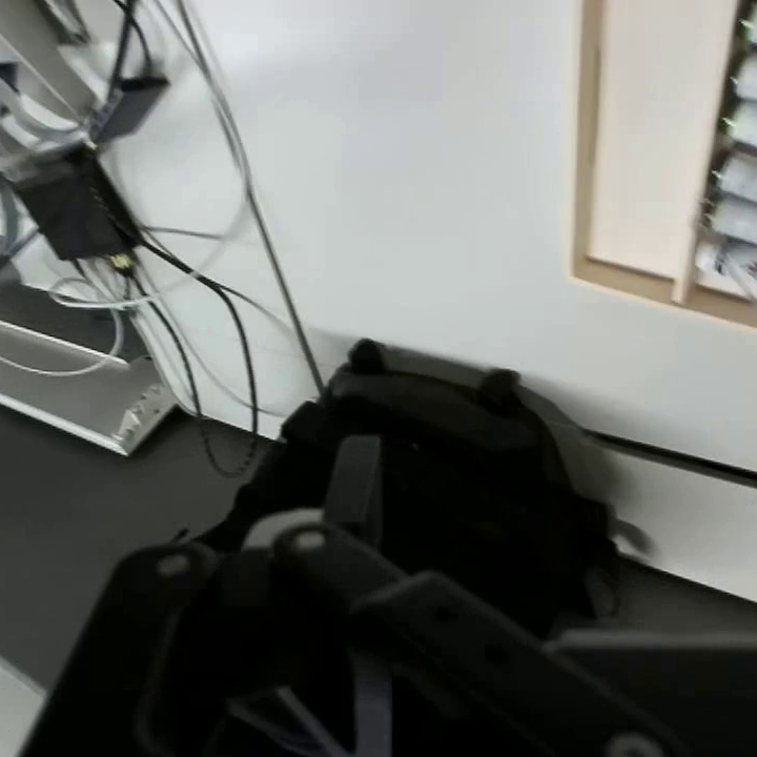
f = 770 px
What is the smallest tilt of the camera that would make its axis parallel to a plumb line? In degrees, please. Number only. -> 56
